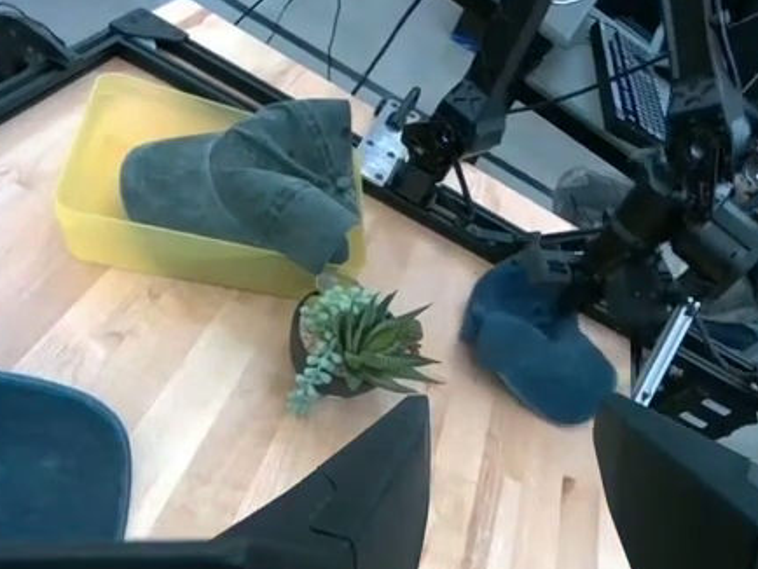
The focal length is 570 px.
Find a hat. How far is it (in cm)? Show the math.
Position in the image: (248, 185)
Edges: (123, 203), (353, 182)
Apparent size = sqrt((353 - 123)^2 + (203 - 182)^2) = 231 px
Real size ≈ 19.8 cm
Depth = focal length * real size / apparent size = 570 * 19.8 / 231 = 48.9 cm
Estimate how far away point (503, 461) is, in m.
0.561
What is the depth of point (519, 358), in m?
0.611
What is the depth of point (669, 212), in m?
0.516
